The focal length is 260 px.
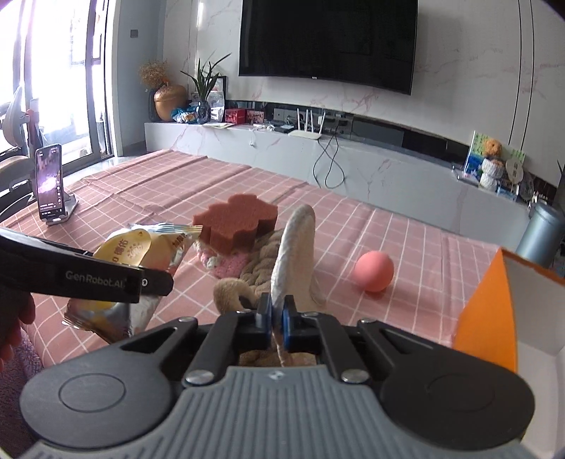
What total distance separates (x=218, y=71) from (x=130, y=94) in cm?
106.1

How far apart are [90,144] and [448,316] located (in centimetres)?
307.0

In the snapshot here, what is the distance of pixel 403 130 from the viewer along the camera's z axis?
4.610 ft

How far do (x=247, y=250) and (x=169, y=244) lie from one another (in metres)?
0.139

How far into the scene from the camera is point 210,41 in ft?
5.681

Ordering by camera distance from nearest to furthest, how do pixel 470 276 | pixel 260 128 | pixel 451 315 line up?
pixel 451 315 < pixel 470 276 < pixel 260 128

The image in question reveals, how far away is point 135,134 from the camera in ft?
7.818

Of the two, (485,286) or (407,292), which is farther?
(407,292)

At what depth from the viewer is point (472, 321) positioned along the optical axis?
0.218m

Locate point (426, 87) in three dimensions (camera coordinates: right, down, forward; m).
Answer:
(0.858, -0.878, 1.185)

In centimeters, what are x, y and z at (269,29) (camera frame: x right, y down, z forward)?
(-6.1, -139.8, 137.5)

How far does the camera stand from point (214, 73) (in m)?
1.869

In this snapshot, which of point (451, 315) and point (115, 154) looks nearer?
point (451, 315)

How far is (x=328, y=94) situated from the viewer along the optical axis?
5.030 feet

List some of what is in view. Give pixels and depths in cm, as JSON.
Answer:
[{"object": "low marble TV bench", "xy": [353, 162], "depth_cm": 142.0}, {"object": "brown sponge", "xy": [237, 222], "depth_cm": 32.3}, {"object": "pink ball", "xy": [374, 270], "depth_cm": 30.1}, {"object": "stand", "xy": [70, 206], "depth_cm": 47.5}]

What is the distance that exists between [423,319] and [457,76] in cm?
153.1

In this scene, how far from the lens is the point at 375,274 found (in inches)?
11.82

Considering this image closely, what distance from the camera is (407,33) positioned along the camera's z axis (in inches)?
39.10
